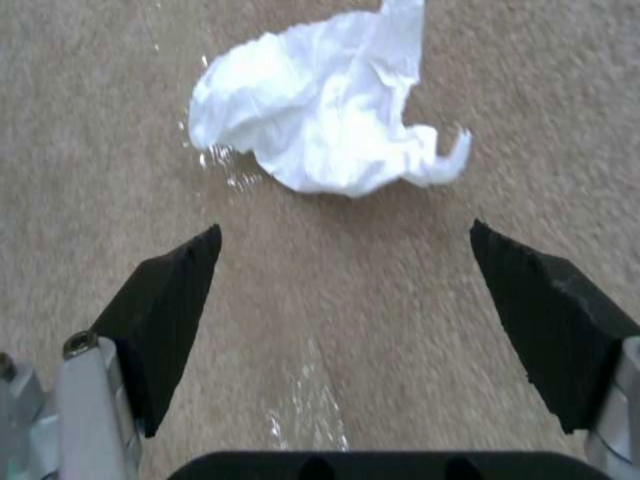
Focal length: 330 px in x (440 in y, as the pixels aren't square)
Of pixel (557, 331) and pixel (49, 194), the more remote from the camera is pixel (49, 194).
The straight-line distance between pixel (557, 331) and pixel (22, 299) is 12.7 in.
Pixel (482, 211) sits 6.0 in from the camera.
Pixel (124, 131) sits 8.7 in from the camera.
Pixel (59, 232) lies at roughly 9.1 in from the camera.
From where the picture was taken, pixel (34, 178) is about 9.6 in away.
